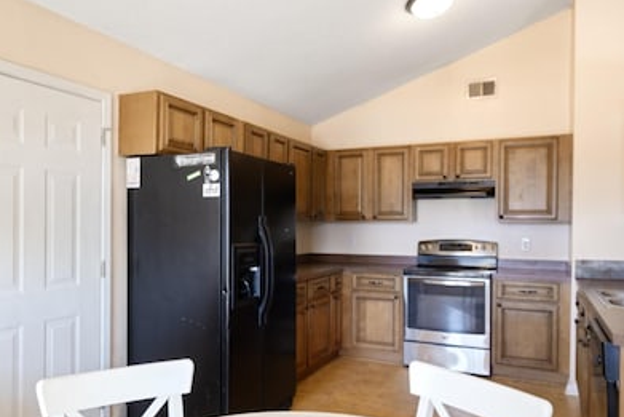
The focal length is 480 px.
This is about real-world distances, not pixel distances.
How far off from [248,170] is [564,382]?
3097 mm

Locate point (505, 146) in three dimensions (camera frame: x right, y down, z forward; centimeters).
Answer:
(170, -54, 446)

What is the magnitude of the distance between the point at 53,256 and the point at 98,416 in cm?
98

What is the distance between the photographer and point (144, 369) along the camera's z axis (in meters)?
1.38

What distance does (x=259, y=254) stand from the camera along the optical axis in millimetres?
2875

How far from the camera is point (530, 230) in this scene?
4.61 meters

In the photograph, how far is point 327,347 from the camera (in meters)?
4.40

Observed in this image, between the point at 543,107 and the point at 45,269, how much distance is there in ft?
14.0

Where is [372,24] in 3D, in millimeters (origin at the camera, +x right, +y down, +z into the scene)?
(425, -1319, 3609)

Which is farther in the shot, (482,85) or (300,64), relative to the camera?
(482,85)

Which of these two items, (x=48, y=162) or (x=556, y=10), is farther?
(x=556, y=10)

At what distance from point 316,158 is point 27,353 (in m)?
3.29

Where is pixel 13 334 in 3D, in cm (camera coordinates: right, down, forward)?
(-144, 61, 220)

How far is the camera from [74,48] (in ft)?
8.38

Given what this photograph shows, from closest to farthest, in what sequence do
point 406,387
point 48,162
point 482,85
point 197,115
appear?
point 48,162
point 197,115
point 406,387
point 482,85

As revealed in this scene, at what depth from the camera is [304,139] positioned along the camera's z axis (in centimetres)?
527

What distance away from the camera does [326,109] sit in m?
5.07

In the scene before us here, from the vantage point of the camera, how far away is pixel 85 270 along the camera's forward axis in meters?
2.59

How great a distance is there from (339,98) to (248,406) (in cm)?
318

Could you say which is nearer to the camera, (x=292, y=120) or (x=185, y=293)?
(x=185, y=293)

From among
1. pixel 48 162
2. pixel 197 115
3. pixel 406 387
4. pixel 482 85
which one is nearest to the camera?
pixel 48 162

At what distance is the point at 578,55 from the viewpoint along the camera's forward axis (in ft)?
12.4

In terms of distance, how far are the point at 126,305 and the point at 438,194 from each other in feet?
9.94
